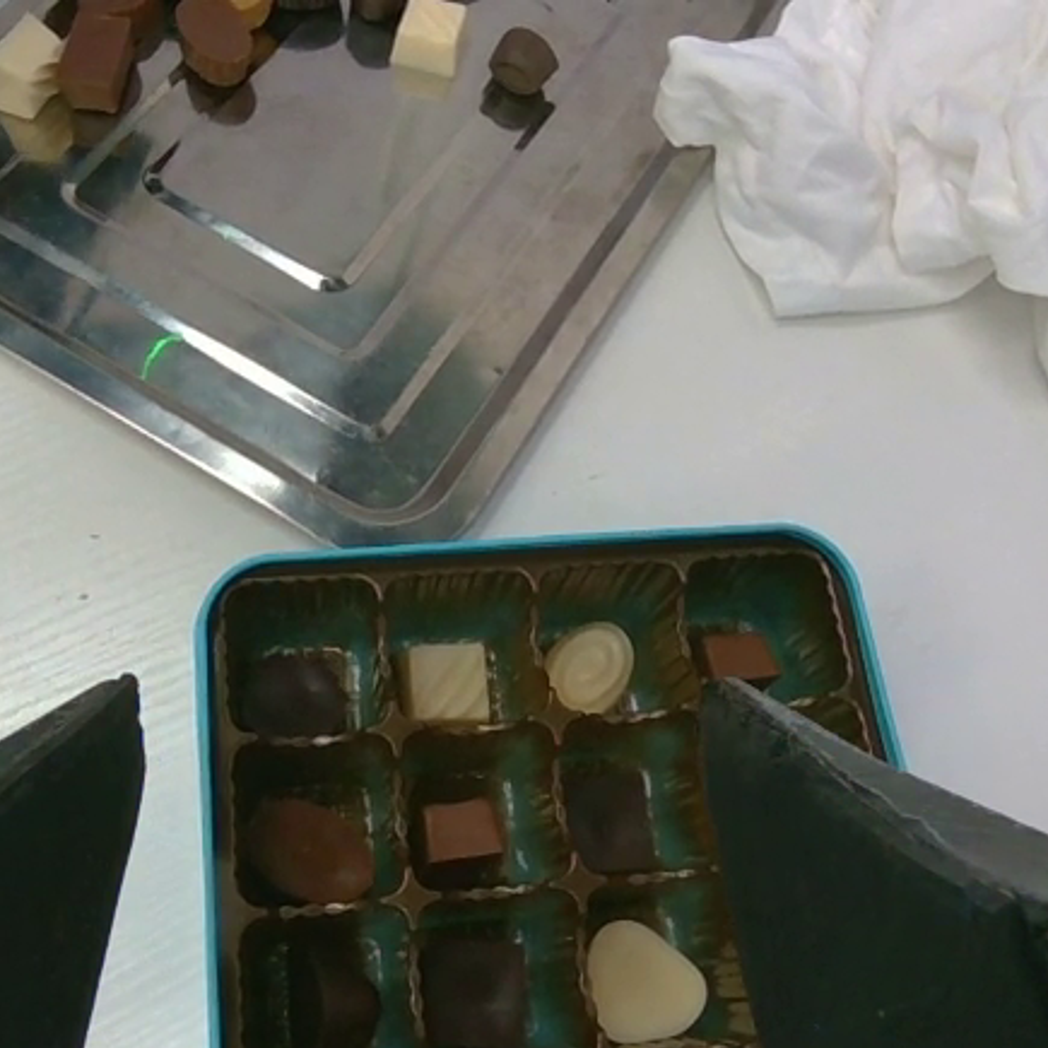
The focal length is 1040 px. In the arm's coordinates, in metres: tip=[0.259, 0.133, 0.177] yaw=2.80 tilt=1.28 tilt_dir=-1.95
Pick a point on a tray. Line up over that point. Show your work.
Tray: pixel (309, 263)
Where the gripper would land: (362, 838)
Gap right in the image ≈ -0.023 m
Gap up in the image ≈ 0.210 m
Image right, in the arm's axes = (cos(yaw), sin(yaw)) = (cos(2.80), sin(2.80)) = (-0.942, 0.335)
Image up, in the arm's axes = (-sin(yaw), cos(yaw)) = (-0.335, -0.942)
Move = gap right · image right + gap up · image up = -0.023 · (-0.942, 0.335) + 0.210 · (-0.335, -0.942) = (-0.049, -0.206) m
Target = tip + move = (0.259, 0.133) + (-0.049, -0.206) = (0.210, -0.073) m
Distance to move = √((-0.049)² + (-0.206)²) = 0.212 m
Lined up before moving (within 0.02 m)? 0.212 ≥ 0.02, so no
